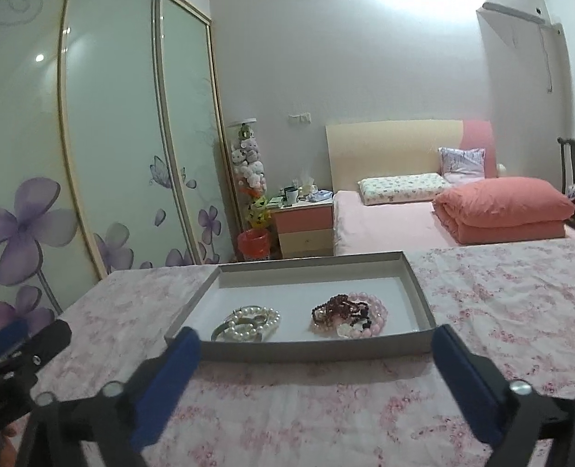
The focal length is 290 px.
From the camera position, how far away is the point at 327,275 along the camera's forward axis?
462 millimetres

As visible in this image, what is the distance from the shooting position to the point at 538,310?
26.1cm

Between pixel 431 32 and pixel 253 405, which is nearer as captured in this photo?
pixel 253 405

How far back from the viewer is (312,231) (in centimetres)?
216.8

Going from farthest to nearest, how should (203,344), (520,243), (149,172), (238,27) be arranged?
(238,27) → (149,172) → (520,243) → (203,344)

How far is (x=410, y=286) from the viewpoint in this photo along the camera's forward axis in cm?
37.7

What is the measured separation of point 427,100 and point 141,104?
2.13 m

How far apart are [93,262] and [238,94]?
1881mm

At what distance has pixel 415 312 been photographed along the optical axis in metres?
0.33

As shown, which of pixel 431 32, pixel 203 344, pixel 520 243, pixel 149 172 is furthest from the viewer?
pixel 431 32

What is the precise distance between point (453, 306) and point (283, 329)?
233mm

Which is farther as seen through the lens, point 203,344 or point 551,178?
point 551,178

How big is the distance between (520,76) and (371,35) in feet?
4.92

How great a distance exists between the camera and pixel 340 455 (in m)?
0.18

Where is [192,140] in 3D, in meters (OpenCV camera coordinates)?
(-0.683, -0.661, 1.860)

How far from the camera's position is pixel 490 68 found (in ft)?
5.76

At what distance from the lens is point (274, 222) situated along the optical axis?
231.6 cm

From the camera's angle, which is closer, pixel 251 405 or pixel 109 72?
pixel 251 405

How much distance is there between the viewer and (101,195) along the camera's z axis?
105.2cm

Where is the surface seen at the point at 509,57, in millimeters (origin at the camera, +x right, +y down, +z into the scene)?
(2006, -1741, 1652)

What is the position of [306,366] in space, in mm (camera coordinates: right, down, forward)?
(18, 146, 287)

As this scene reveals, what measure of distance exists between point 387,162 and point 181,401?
88.91 inches

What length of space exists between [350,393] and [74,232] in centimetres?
107.3
